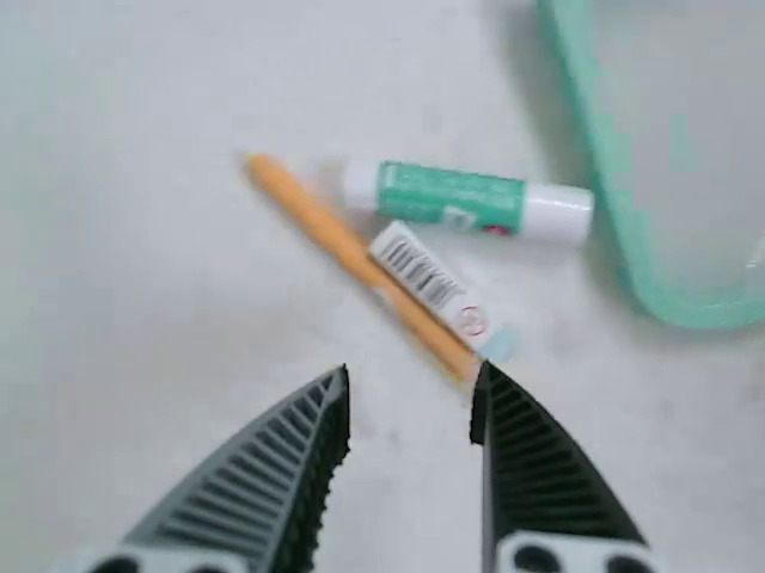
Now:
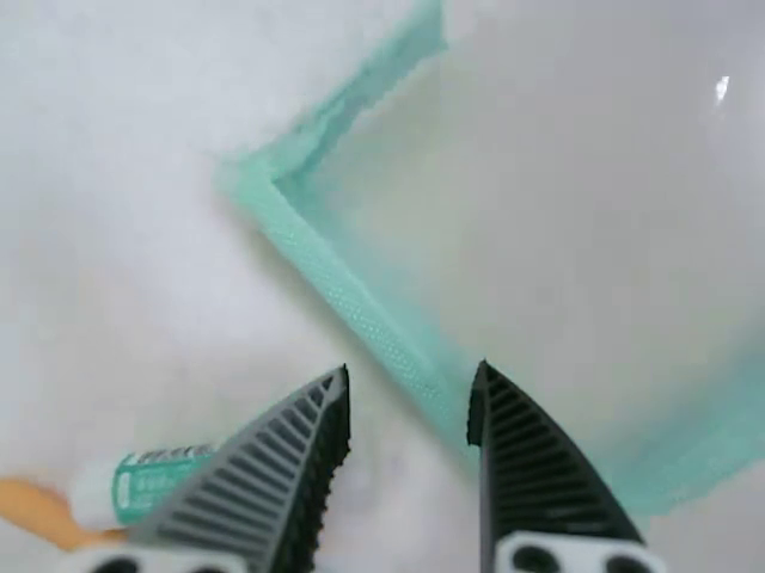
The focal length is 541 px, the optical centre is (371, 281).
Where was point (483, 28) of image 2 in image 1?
out of view
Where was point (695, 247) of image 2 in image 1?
out of view
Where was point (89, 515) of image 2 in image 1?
[350, 182]
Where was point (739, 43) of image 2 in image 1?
out of view
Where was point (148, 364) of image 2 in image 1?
[425, 93]
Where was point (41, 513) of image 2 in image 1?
[294, 182]
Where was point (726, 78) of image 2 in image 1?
out of view
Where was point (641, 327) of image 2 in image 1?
out of view
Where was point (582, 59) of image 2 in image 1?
out of view
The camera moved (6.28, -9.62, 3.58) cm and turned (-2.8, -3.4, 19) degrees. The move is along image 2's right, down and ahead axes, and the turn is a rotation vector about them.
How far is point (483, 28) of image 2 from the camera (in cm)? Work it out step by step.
Same point in image 1: out of view, so can't triangulate
Depth by eye: about 12.6 cm
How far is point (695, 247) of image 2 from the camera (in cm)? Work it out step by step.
Same point in image 1: out of view, so can't triangulate
Depth by eye: about 12.8 cm
